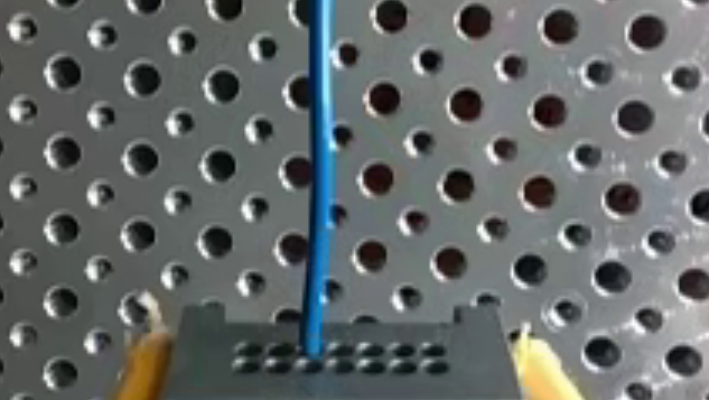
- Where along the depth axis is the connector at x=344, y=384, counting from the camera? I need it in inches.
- It's about 4.3 in away.
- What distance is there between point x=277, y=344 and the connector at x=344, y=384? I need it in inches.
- It's about 0.4 in.
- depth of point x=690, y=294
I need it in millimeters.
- Approximately 258 mm.
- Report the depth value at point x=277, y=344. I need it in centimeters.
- I'd say 11.7 cm.
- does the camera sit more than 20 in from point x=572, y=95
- No
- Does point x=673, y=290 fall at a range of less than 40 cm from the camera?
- Yes
